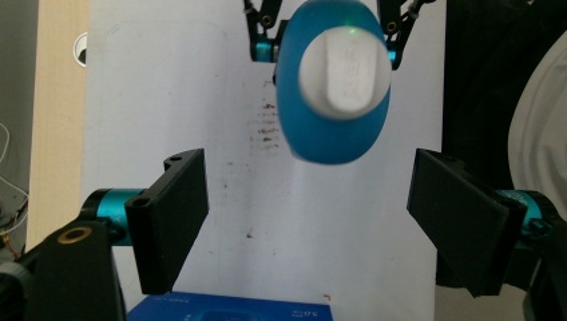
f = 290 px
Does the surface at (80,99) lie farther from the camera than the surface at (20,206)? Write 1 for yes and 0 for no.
0
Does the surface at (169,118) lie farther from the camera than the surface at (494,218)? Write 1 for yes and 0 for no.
1
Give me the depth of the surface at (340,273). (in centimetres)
39.7
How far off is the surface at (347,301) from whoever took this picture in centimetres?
39.6
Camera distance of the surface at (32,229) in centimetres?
43.1
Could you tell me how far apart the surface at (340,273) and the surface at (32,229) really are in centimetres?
45.7
